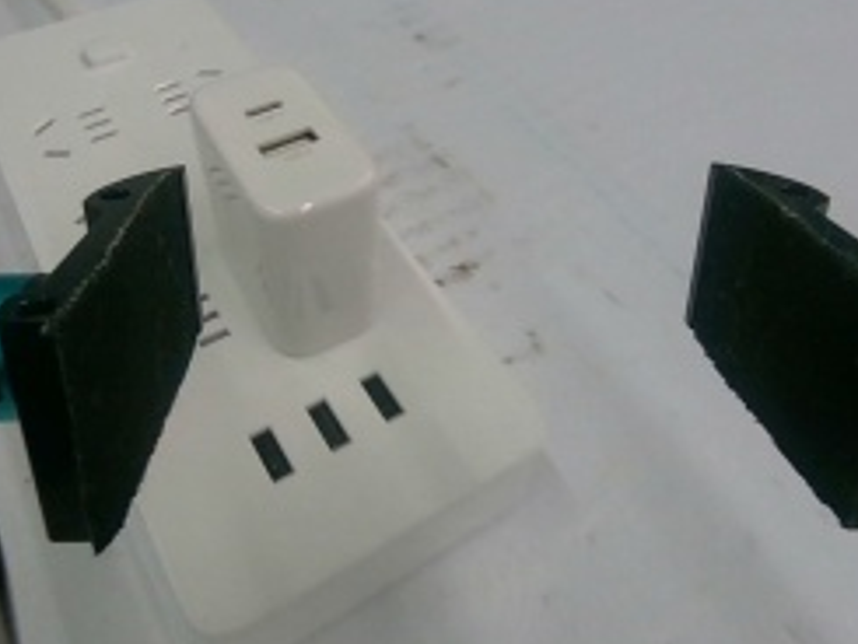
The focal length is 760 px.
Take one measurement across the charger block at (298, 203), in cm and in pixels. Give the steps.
True span ≈ 6.3 cm
Edges: (265, 71), (333, 343)
Apparent span = sqrt((333 - 265)^2 + (343 - 71)^2) = 280 px
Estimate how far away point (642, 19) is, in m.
0.328
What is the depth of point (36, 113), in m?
0.233
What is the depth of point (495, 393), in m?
0.174
